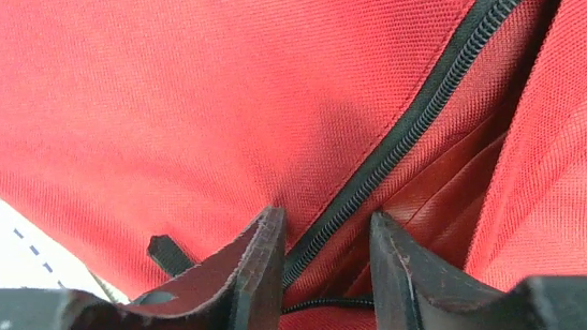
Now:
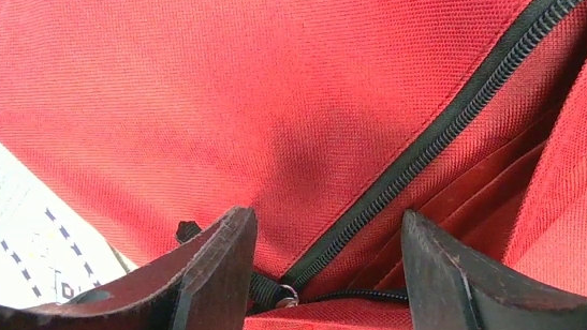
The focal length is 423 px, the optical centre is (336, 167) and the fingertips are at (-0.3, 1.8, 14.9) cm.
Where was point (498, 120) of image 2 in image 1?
[456, 116]
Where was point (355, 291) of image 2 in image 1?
[327, 300]
